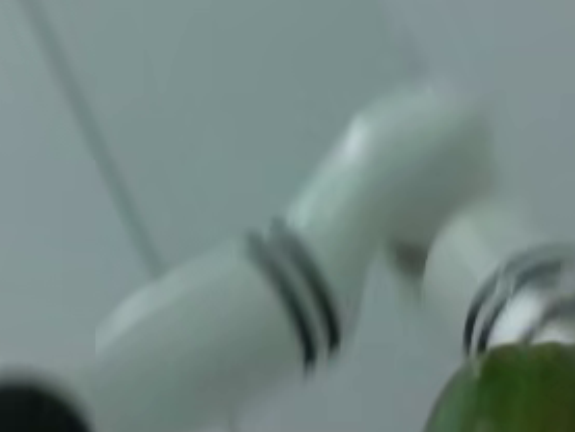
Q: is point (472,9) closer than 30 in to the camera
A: no
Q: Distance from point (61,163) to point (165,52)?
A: I'd say 5.1 in.
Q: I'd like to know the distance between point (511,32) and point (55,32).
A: Best guess: 14.7 in.
